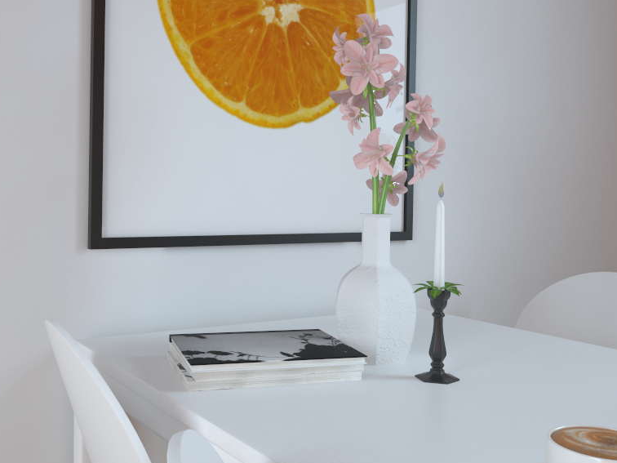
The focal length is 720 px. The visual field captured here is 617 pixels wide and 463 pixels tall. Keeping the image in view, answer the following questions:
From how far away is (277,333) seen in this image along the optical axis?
3.94 ft

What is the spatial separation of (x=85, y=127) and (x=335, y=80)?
586 mm

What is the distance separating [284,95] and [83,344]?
2.18 ft

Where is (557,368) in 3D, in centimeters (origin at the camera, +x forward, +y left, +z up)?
(119, -40, -22)

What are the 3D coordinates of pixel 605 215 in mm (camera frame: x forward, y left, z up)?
(2254, -902, 49)

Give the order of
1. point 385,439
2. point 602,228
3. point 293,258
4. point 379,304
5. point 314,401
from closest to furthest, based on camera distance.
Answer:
point 385,439 → point 314,401 → point 379,304 → point 293,258 → point 602,228

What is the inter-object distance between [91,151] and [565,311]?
46.3 inches

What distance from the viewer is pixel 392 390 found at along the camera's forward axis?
3.37 feet

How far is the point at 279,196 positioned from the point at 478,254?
65cm

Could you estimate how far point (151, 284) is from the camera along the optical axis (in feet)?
4.61

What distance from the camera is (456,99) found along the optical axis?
1.86 m

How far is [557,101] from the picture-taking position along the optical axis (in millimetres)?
2096

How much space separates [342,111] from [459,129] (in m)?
0.72

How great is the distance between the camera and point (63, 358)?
926 mm

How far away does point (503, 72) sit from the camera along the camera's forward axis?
6.43 ft

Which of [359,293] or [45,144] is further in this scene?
[45,144]

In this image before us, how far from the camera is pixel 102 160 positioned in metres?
1.32

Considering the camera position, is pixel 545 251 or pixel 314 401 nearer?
pixel 314 401

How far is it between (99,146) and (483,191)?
1053 millimetres

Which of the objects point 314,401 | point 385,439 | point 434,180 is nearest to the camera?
point 385,439

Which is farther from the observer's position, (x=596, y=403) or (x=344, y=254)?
(x=344, y=254)

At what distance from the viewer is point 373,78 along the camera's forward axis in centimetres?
118

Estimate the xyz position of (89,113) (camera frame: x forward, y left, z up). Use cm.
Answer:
(131, 41, 22)
